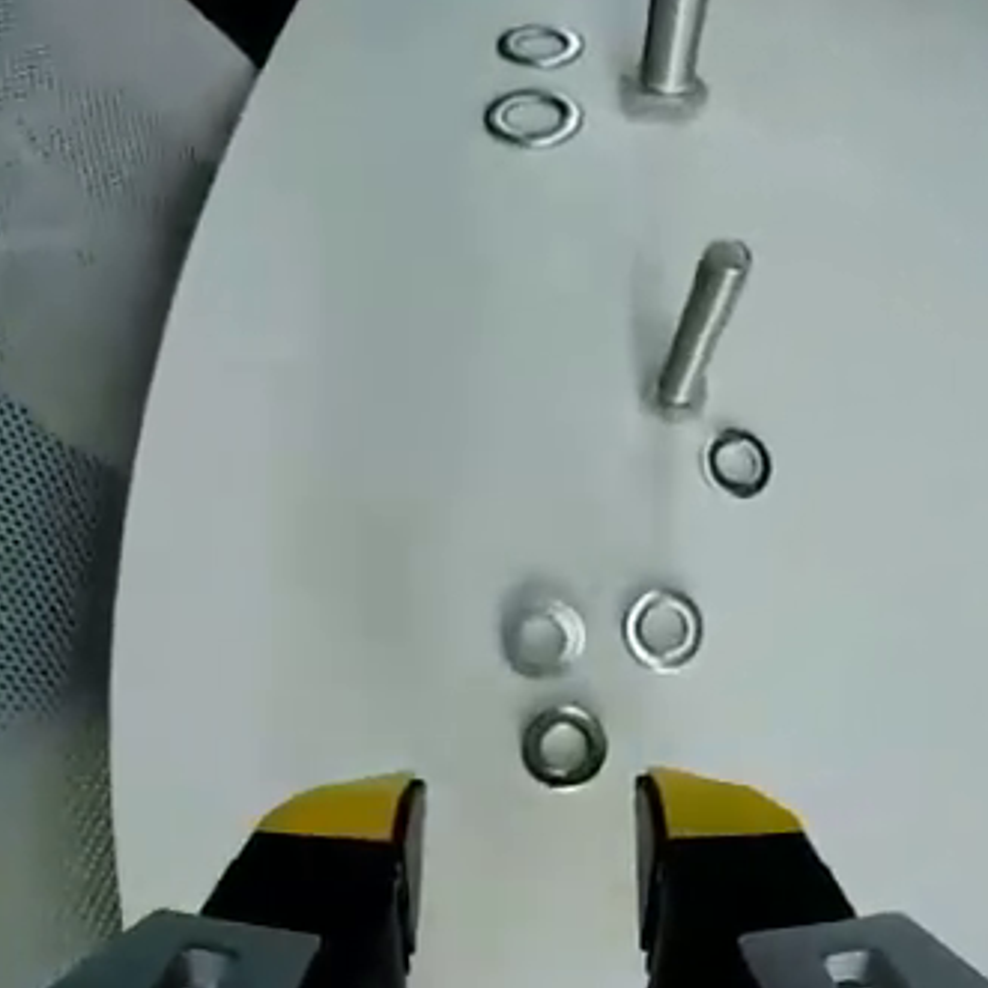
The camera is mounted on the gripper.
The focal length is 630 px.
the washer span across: 19mm
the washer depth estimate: 138mm
